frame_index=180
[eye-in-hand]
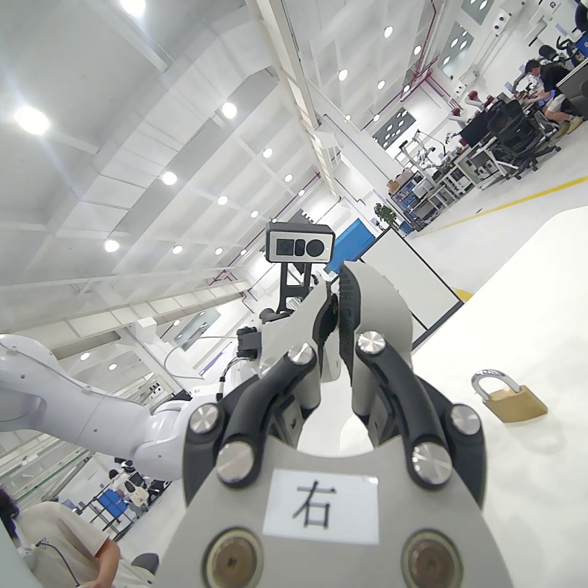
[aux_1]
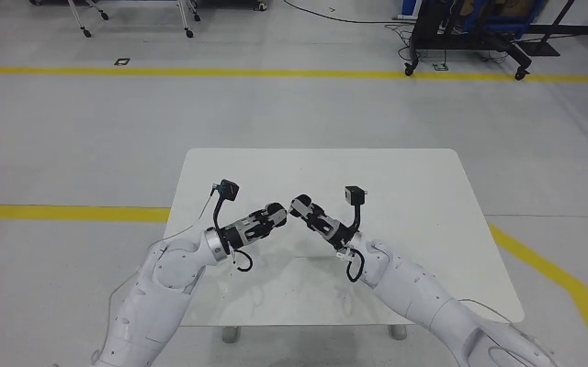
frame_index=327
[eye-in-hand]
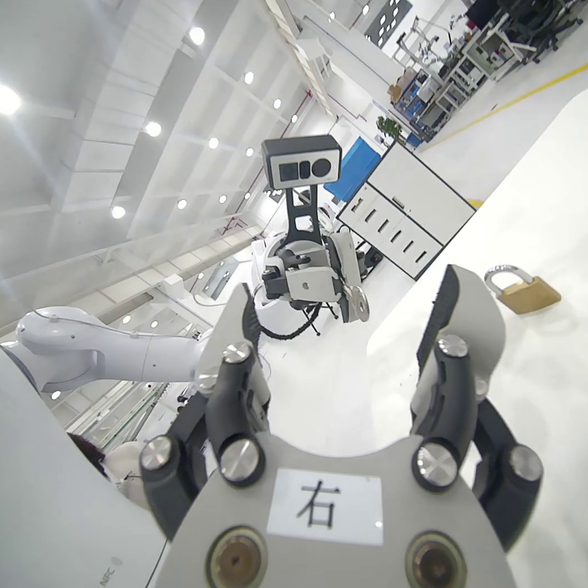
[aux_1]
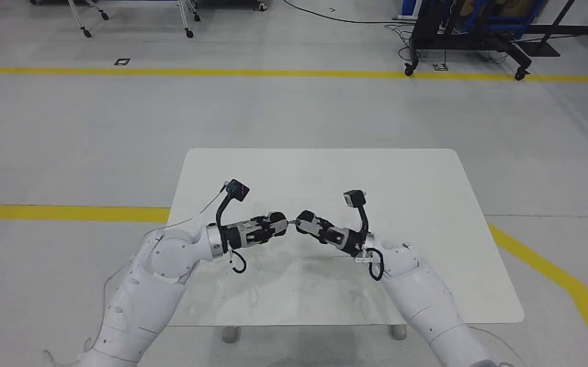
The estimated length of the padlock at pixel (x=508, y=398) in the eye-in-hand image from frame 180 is 63 millimetres.
